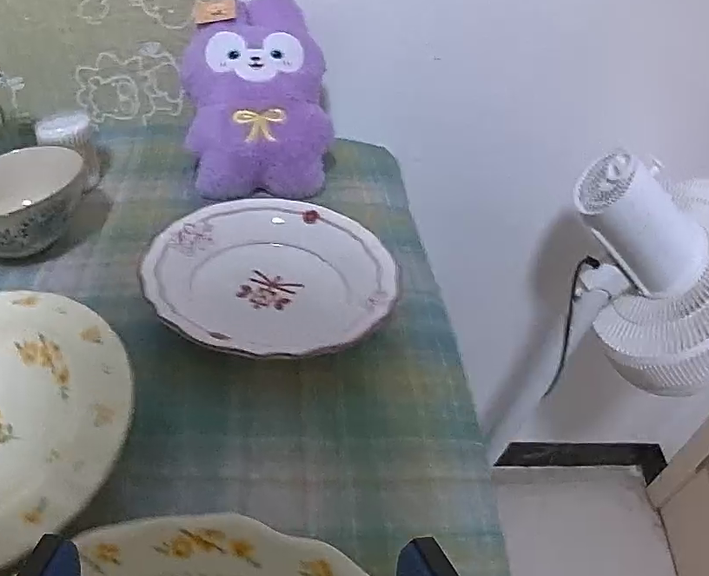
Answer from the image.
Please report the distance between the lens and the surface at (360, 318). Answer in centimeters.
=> About 34.2 cm from the camera.
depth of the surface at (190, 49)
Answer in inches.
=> About 18.7 in from the camera.
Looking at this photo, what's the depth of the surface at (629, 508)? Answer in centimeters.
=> 111.5 cm from the camera.
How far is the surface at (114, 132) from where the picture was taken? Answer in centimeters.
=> It's roughly 56.6 cm from the lens.
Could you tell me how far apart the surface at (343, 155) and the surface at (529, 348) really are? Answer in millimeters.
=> They're about 503 mm apart.
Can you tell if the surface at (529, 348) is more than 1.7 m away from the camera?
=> no
